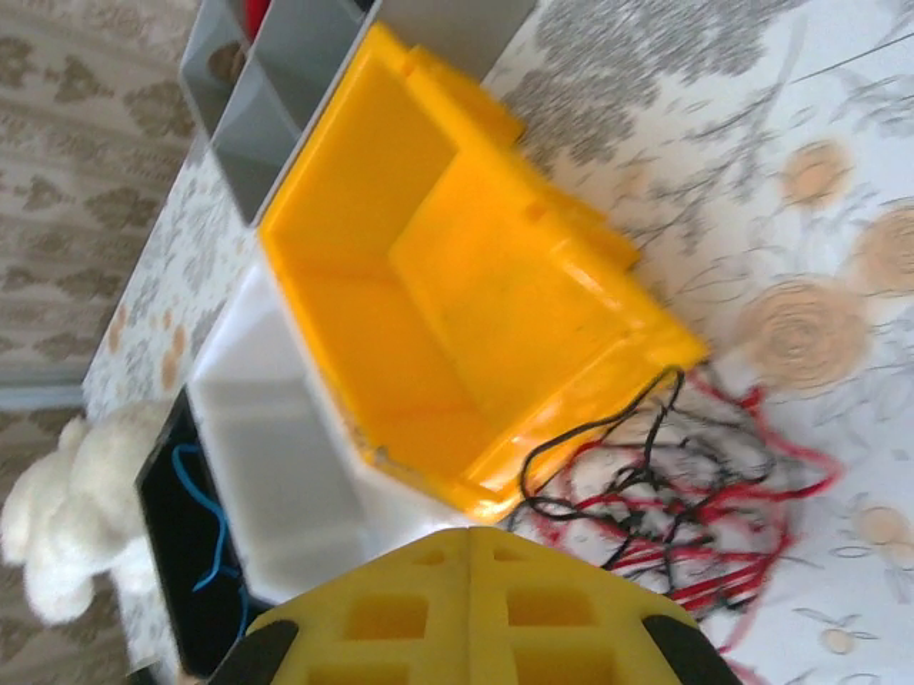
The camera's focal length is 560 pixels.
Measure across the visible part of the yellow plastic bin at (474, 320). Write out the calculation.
Real span ≈ 17.1 cm
Opposite edges: (317, 126), (562, 432)
Apparent span = √((562 - 317)² + (432 - 126)²) = 392 px
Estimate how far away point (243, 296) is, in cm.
30.4
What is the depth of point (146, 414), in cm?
43.9
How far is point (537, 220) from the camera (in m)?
0.174
